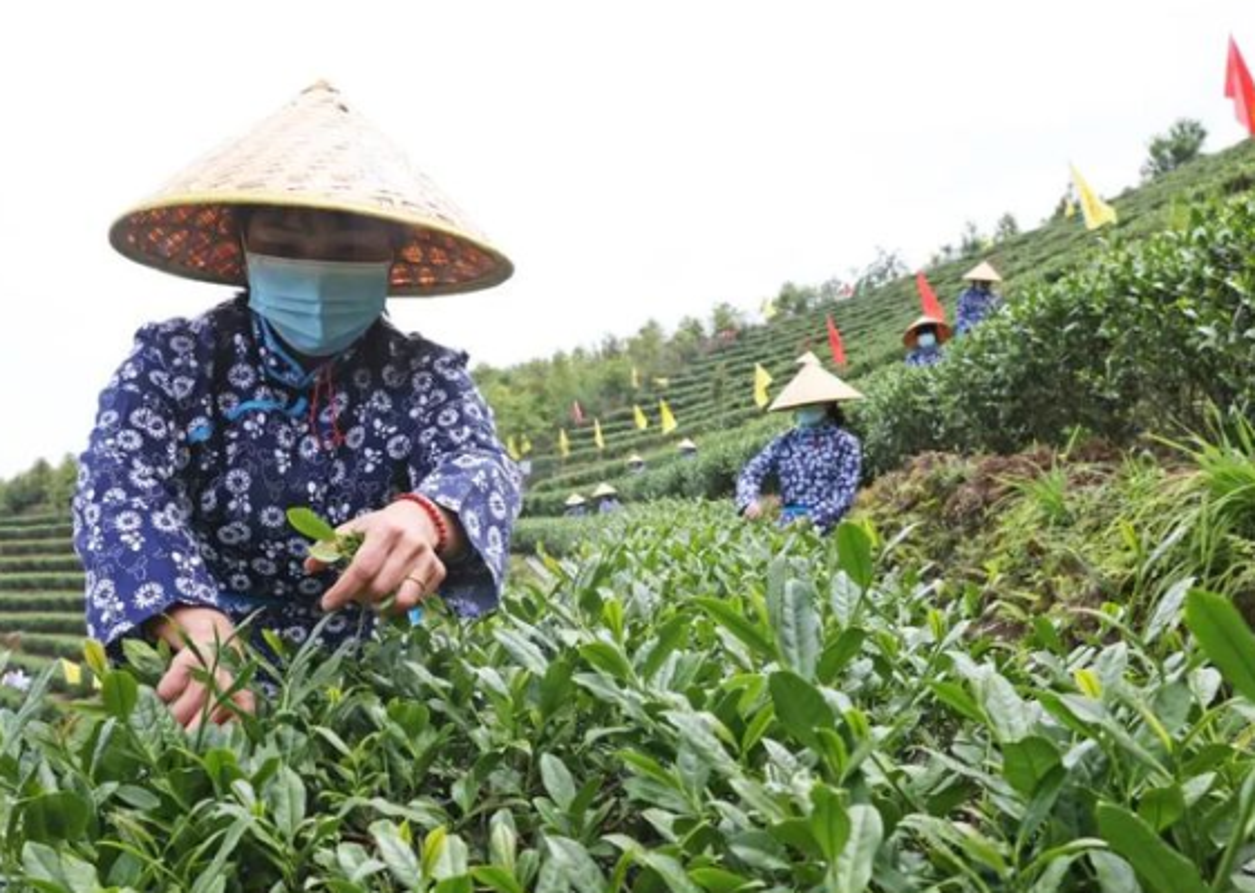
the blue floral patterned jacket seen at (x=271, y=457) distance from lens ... 1.57 metres
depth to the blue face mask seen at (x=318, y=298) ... 1.58 metres
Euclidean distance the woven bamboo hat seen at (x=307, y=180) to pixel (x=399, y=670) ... 0.49 metres
